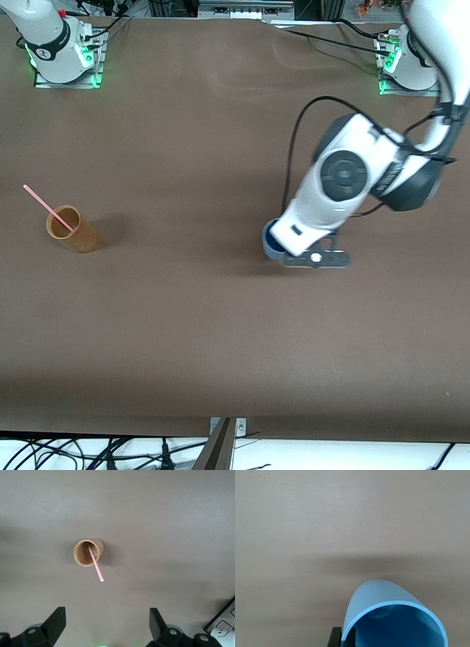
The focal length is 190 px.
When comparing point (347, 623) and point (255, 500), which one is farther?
point (255, 500)

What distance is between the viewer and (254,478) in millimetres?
294

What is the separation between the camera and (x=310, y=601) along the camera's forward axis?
328 millimetres

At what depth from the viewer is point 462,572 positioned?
0.323 m

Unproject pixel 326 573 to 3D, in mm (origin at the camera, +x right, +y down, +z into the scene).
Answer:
(-42, 25, 320)

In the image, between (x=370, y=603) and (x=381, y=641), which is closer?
(x=370, y=603)

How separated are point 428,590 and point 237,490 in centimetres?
34.2

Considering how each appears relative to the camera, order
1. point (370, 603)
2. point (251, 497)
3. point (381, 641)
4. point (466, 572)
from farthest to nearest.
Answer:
point (466, 572), point (251, 497), point (381, 641), point (370, 603)

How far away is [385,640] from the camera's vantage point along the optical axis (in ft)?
0.694

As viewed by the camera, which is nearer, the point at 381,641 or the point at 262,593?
the point at 381,641

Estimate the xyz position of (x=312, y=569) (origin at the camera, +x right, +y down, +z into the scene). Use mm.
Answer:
(-65, 19, 318)

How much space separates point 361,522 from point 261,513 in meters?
0.155

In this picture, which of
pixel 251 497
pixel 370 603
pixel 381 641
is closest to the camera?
pixel 370 603

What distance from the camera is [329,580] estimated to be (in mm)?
322

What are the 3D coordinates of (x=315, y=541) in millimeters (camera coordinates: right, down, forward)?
(-60, -26, 311)

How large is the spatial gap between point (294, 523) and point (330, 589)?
121mm

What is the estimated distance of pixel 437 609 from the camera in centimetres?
33.1

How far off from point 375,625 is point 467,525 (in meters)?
0.219

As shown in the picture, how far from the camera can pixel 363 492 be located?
30.0cm

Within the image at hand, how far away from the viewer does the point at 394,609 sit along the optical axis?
249 mm

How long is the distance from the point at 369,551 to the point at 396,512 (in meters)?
0.074

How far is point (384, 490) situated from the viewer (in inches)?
11.80

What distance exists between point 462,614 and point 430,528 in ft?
0.539
